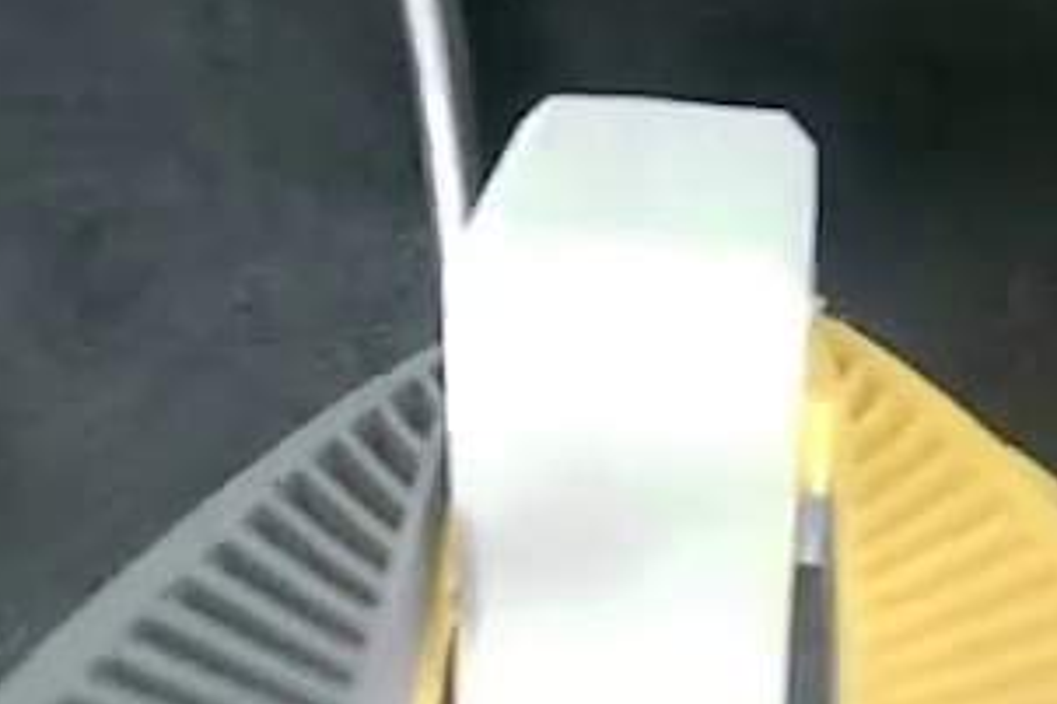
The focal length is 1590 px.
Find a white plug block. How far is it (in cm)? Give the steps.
Pixel: (628, 271)
Endpoints: (453, 495), (792, 512)
Apparent span = √((792 - 453)² + (512 - 495)²) = 339 px
Real span ≈ 2.2 cm
Distance = focal length · real span / apparent span = 1590 · 2.2 / 339 = 10.3 cm
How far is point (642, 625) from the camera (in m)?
0.104
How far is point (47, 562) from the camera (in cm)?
14.9
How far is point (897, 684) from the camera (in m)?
0.093
